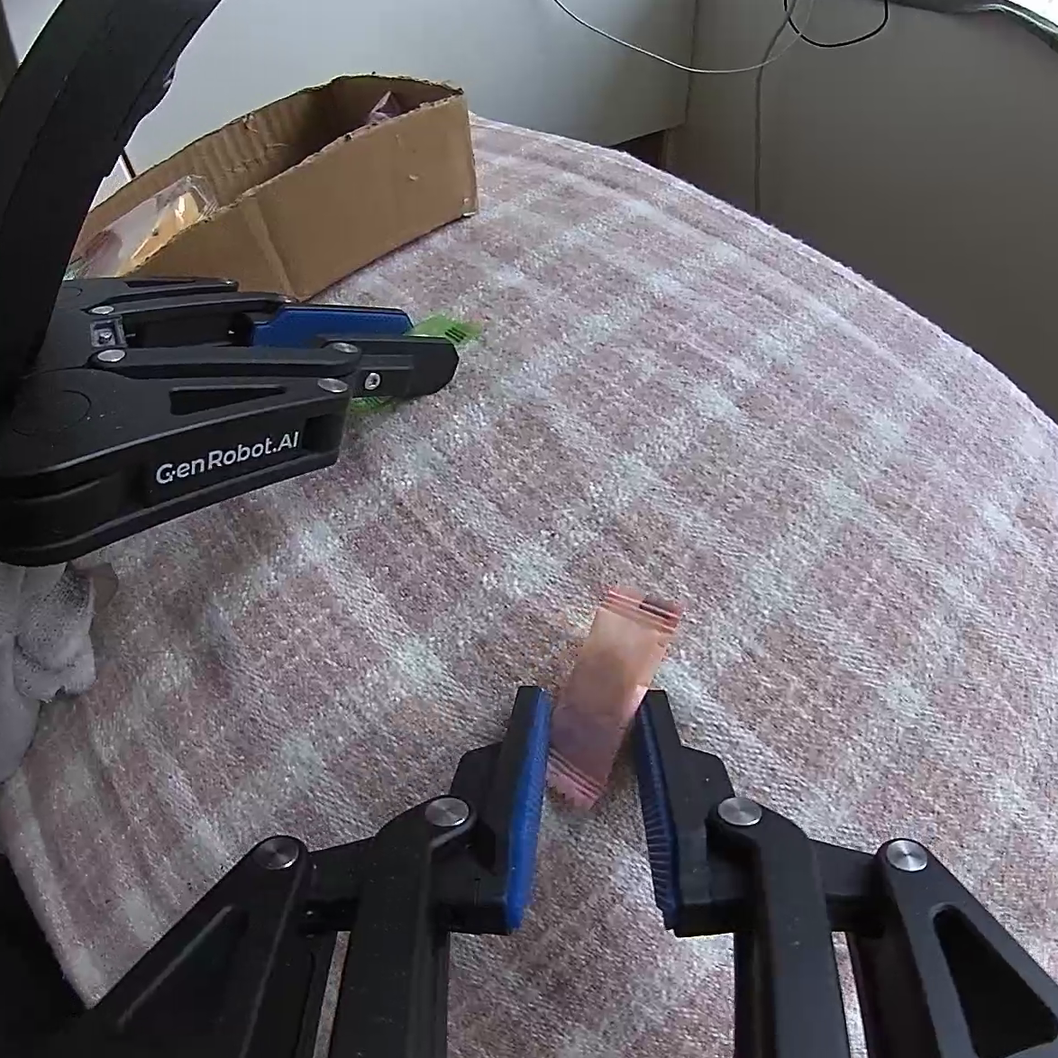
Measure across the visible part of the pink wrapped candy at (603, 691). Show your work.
True size: about 4.9 cm
Edge pixels: (555, 797), (645, 599)
Apparent size = sqrt((645 - 555)^2 + (797 - 599)^2) = 217 px
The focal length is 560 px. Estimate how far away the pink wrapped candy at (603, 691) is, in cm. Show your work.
Distance from the camera = focal length * true size / apparent size = 560 * 4.9 / 217 = 12.6 cm
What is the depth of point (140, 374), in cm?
8.1
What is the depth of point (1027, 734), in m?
0.119
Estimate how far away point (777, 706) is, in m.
0.128
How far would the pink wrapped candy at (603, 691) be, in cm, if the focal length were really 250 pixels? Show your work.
Distance from the camera = focal length * true size / apparent size = 250 * 4.9 / 217 = 5.6 cm
